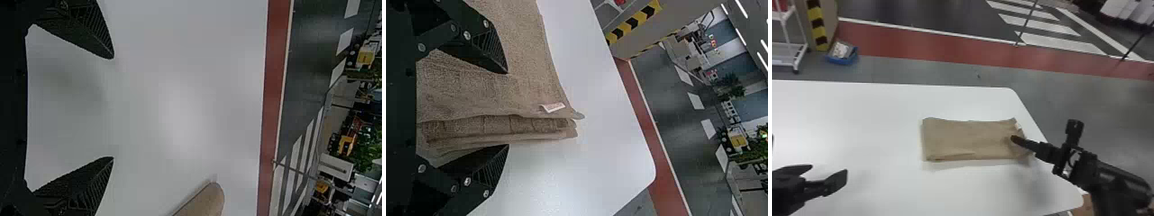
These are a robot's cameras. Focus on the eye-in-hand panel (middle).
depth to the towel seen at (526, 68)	0.259 metres.
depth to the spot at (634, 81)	2.973 metres.
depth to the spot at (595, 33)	0.476 metres.
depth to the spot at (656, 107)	3.203 metres.
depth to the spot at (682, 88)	5.513 metres.
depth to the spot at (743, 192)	5.328 metres.
